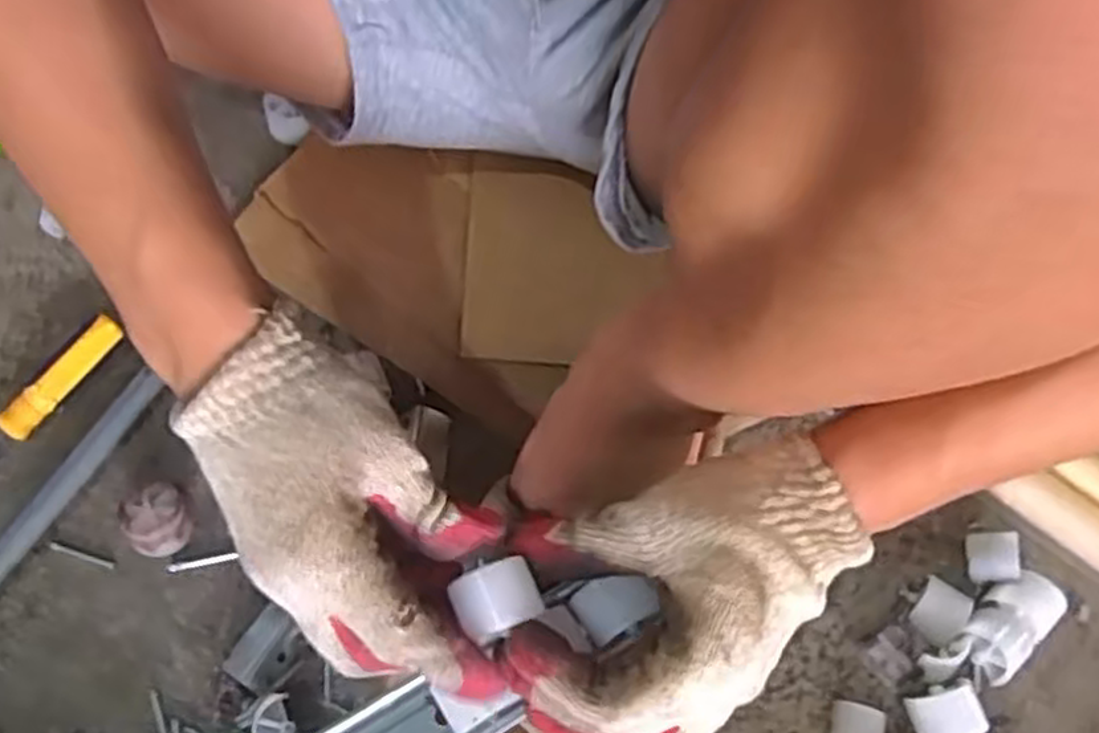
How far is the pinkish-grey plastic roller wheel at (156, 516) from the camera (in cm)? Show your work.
Opposite edges: (157, 481), (157, 560)
True size: about 4.3 cm
Apparent size = 560 - 481 = 79 px
Focal length: about 950 px
Depth = focal length * true size / apparent size = 950 * 4.3 / 79 = 51.7 cm
